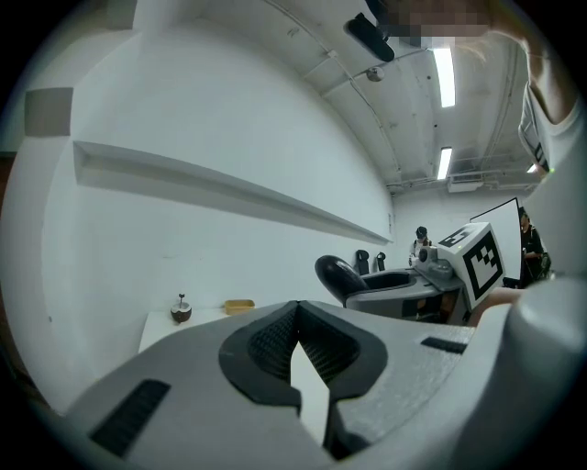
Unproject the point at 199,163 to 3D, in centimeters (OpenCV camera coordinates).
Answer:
(-46.4, -33.9, 55.7)

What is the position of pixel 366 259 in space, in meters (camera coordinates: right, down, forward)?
(1.156, 0.421, 2.072)

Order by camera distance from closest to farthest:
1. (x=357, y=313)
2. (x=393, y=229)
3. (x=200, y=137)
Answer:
(x=357, y=313)
(x=200, y=137)
(x=393, y=229)

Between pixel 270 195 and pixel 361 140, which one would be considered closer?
pixel 270 195

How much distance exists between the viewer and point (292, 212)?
1160mm

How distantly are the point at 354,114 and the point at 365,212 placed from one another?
1617 millimetres

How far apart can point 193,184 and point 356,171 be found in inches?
81.67

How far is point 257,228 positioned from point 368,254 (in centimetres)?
192.3

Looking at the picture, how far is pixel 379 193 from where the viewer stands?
9.189ft

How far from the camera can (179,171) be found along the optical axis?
0.58m

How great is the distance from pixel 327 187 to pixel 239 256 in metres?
1.01

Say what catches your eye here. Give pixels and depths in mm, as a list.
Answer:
- eggplant (338, 274): 156 mm

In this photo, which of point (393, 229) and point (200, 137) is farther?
point (393, 229)

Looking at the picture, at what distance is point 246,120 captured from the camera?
72.6 centimetres

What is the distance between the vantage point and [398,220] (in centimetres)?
392.2

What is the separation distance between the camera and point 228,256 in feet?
2.60

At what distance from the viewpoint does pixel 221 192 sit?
77.1 cm

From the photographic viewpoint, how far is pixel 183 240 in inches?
24.55
